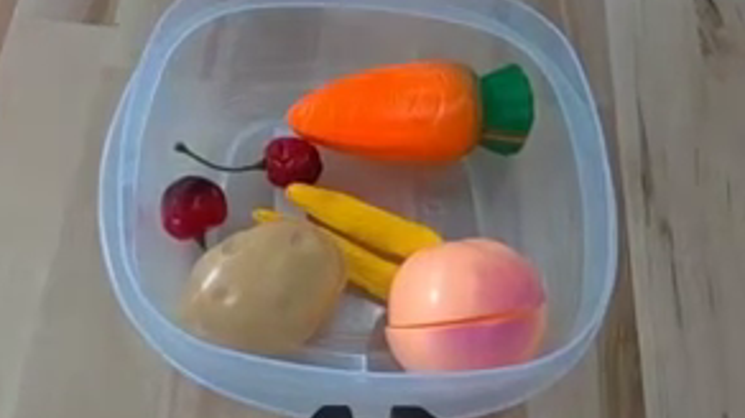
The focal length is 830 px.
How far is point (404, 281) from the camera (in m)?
0.283
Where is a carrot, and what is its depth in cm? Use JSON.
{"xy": [406, 113], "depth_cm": 30.5}
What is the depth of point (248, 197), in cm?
32.8
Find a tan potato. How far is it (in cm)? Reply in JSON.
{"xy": [266, 284], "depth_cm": 27.3}
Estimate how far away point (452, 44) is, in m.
0.376
